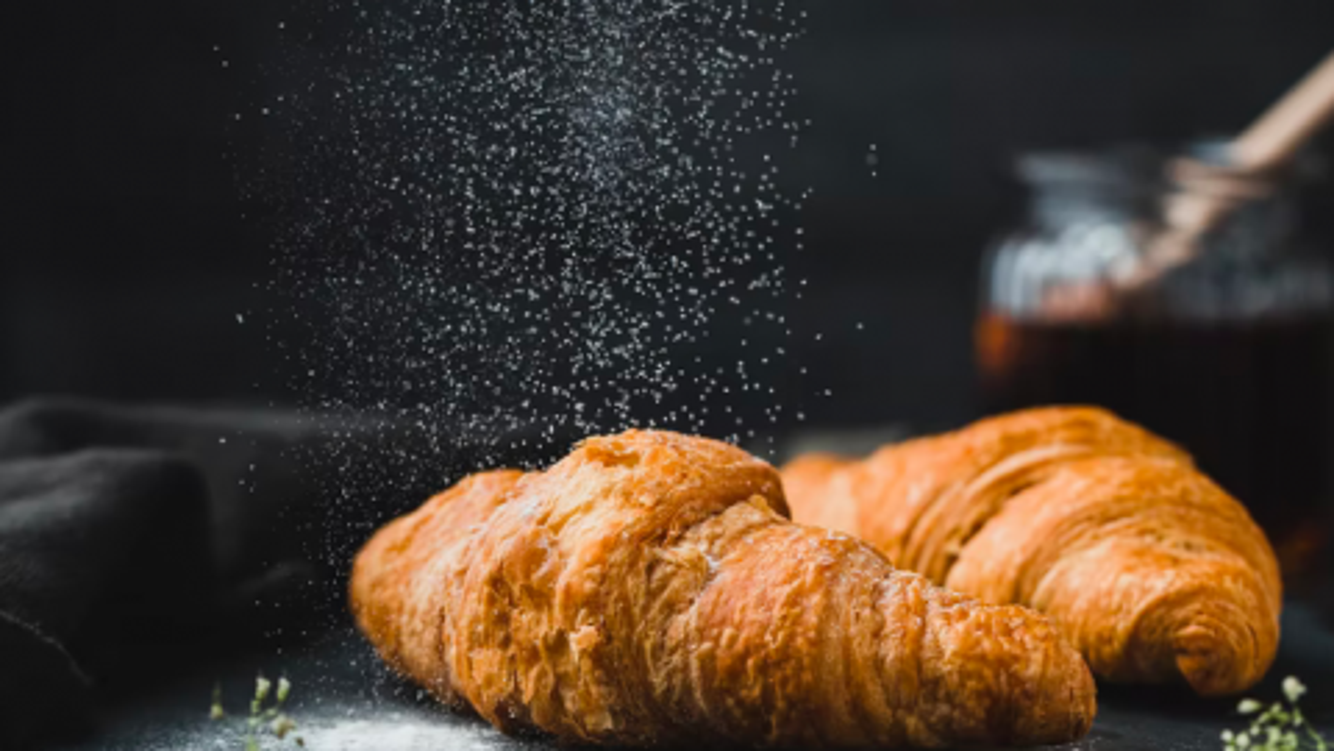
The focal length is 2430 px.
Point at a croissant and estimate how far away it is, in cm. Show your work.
Pixel: (1068, 538)
Endpoints: (796, 460), (1279, 604)
Size in the image = √((1279 − 796)² + (604 − 460)²) = 504 px
True size ≈ 11.5 cm
Distance from the camera = focal length × true size ÷ size in the image = 2430 × 11.5 ÷ 504 = 55.4 cm
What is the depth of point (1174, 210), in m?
0.661
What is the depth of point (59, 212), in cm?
68.3
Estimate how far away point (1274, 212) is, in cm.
66.0
